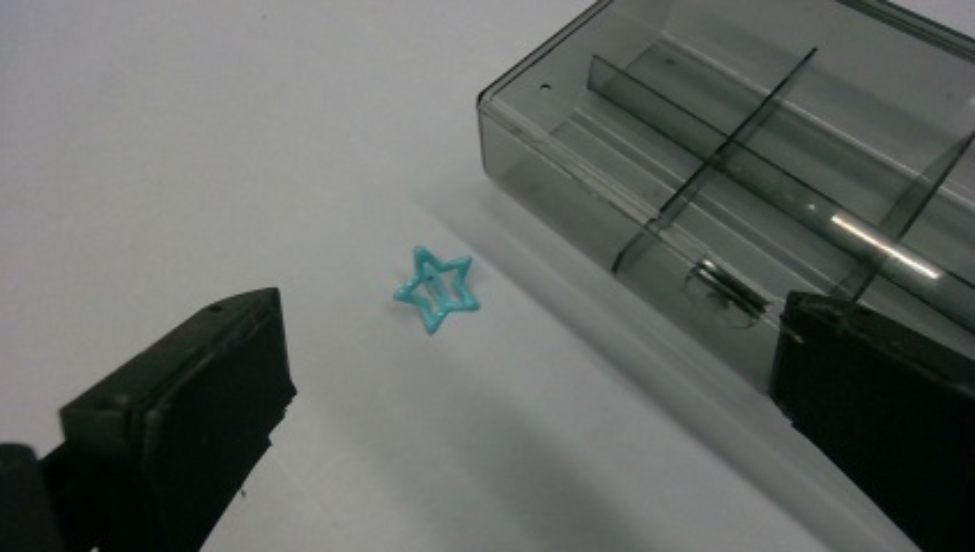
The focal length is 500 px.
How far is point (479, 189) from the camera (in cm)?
19.7
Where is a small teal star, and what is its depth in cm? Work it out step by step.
Position in the image: (449, 302)
Opposite edges: (417, 308), (467, 257)
Apparent size = sqrt((467 - 417)^2 + (308 - 257)^2) = 71 px
Physical size: about 2.4 cm
Depth = focal length * physical size / apparent size = 500 * 2.4 / 71 = 16.9 cm
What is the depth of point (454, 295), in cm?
17.6
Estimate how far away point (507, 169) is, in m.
0.18
